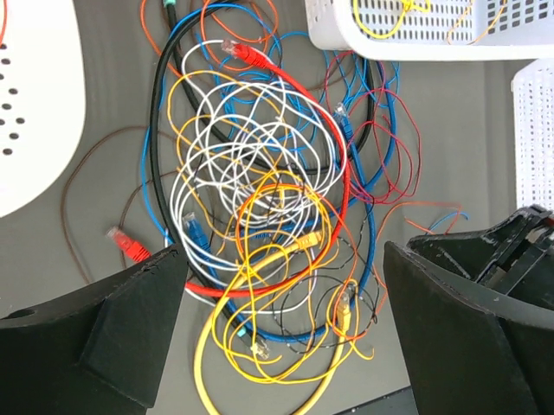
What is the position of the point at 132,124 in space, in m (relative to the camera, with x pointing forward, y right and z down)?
(0.283, -0.125, -0.071)

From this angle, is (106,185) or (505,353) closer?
(505,353)

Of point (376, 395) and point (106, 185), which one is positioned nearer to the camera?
point (106, 185)

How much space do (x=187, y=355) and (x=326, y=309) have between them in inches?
5.93

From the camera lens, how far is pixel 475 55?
32.1 centimetres

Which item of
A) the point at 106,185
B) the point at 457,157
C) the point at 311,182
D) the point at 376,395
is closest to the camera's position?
the point at 106,185

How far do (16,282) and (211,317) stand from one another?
150 mm

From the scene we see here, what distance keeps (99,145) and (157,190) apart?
0.188 ft

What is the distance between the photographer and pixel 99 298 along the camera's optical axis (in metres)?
0.09

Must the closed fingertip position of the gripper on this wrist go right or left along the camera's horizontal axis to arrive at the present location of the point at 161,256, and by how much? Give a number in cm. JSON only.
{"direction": "left", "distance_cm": 4.5}

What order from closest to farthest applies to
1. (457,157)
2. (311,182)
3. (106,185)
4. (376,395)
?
(106,185) < (311,182) < (376,395) < (457,157)

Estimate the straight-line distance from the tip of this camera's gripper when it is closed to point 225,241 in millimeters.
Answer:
173

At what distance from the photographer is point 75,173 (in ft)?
0.86

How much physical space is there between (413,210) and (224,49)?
292mm

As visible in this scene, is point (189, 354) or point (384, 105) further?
point (384, 105)

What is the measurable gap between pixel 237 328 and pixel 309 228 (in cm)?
12.1

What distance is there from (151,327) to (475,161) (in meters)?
0.50

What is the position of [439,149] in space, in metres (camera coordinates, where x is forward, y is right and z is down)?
(0.449, 0.210, -0.079)

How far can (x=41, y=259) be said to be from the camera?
25.5 cm

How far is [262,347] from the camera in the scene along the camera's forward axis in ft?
1.08

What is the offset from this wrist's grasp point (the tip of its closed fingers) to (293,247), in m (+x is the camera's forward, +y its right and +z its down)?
(0.183, 0.011, 0.020)

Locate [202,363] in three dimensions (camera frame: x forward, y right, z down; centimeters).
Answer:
(30.9, -7.3, 14.3)

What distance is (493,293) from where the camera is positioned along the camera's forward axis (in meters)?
0.09

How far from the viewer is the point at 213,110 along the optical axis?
0.30 meters

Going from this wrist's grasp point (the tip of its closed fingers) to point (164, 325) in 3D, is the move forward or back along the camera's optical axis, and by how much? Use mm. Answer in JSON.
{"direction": "back", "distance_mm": 27}

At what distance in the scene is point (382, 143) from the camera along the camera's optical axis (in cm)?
40.4

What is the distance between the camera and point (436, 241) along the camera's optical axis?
1.132 ft
